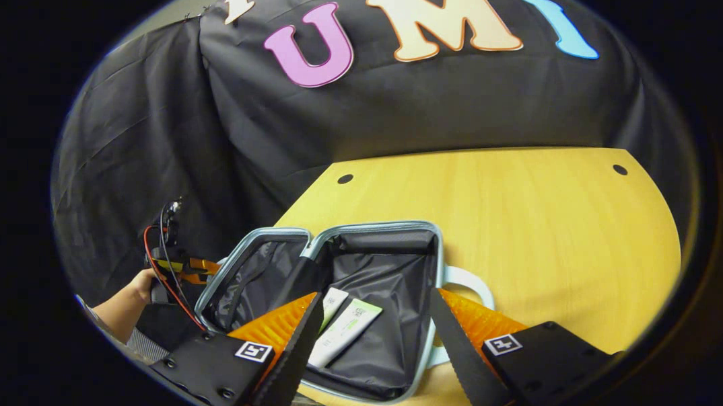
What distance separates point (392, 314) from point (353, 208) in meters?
0.34

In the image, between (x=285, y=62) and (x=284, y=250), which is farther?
(x=285, y=62)

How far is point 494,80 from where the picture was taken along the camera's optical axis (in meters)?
0.41

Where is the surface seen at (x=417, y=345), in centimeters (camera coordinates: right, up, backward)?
(6.6, -20.1, -20.4)

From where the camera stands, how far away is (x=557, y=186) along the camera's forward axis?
1.171ft

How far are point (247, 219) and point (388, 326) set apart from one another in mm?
796

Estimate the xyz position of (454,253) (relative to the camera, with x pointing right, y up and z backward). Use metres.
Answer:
(0.165, -0.103, -0.350)

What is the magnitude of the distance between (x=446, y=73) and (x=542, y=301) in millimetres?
624

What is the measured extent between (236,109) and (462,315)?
969 millimetres

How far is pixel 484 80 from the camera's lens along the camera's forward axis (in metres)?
0.43

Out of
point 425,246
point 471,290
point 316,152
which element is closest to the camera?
point 471,290

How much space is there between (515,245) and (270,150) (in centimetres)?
87.3

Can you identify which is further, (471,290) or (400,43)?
(400,43)

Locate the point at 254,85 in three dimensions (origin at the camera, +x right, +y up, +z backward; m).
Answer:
(-0.405, 0.489, -0.614)

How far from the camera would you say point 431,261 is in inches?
11.85

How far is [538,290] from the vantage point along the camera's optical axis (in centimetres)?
22.2

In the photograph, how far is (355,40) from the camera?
17.48 inches

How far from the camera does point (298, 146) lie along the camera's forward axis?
0.76m

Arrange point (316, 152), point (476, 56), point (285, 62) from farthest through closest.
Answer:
point (316, 152), point (285, 62), point (476, 56)

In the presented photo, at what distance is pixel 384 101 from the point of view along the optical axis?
56.4 cm

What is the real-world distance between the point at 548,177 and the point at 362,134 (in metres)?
0.57

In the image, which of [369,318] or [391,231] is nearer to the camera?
[369,318]

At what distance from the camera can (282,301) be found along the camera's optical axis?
27.7 centimetres
